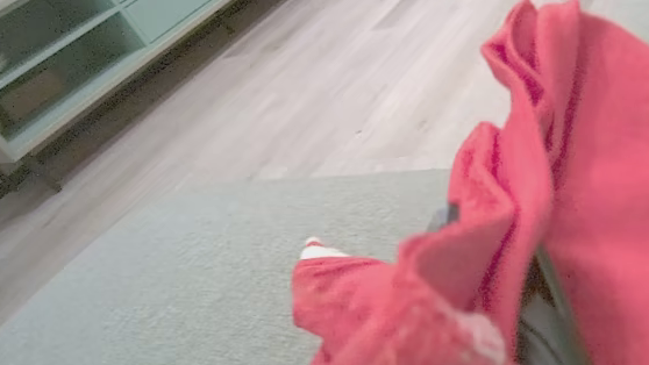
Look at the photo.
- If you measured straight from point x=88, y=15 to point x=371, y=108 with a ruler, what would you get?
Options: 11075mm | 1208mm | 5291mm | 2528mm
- 1208mm
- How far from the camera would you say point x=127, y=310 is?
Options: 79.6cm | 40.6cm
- 40.6cm
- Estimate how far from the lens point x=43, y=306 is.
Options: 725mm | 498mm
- 498mm
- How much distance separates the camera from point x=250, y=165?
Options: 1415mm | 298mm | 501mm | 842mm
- 1415mm
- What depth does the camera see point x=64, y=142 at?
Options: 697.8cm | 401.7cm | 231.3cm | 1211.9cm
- 231.3cm
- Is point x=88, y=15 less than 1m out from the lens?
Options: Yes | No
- No
